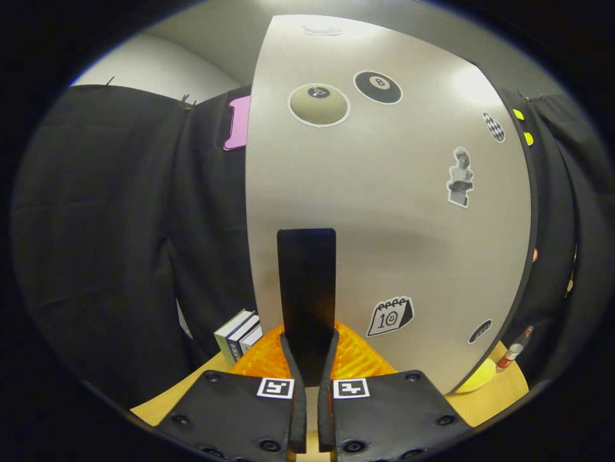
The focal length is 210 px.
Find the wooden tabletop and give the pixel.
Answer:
[497,398]

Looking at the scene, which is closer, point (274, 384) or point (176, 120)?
point (274, 384)

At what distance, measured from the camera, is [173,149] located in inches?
23.46

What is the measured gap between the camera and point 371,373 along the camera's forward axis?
0.068 metres

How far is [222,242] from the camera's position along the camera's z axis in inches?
23.53

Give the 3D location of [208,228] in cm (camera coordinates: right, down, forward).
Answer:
(-30.7, -1.0, 60.2)

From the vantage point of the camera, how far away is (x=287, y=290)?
0.352 feet

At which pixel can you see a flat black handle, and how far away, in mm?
(306, 282), 108 mm

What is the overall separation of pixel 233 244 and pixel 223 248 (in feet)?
0.132

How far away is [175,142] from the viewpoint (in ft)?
1.954

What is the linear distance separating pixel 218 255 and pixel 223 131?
46.1 cm

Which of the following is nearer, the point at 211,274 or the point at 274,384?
the point at 274,384

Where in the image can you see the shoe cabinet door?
[401, 212]

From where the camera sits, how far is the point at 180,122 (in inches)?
23.40

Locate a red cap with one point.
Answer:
(530, 330)

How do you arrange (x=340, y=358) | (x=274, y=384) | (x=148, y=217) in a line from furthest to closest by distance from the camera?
(x=148, y=217) > (x=340, y=358) > (x=274, y=384)

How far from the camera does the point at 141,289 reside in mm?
506

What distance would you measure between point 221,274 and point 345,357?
0.597m

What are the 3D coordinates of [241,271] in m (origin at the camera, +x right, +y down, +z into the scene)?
(-0.197, 0.135, 0.594)

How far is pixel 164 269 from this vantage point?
23.52 inches

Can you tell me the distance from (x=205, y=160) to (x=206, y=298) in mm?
514
